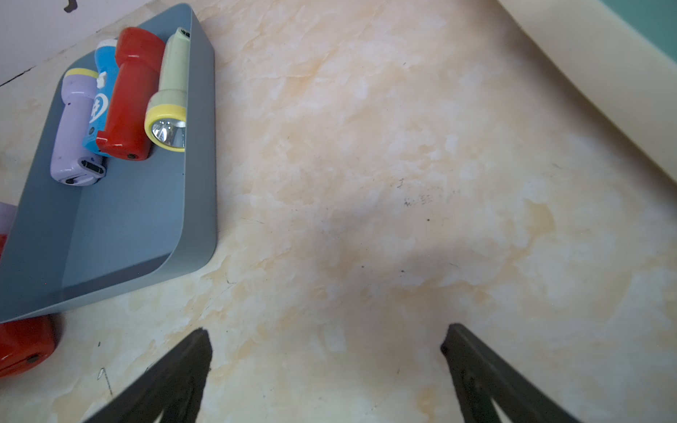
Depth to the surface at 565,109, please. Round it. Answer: roughly 16 centimeters
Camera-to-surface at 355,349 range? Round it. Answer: roughly 15 centimeters
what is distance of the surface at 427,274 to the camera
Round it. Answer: roughly 15 centimeters
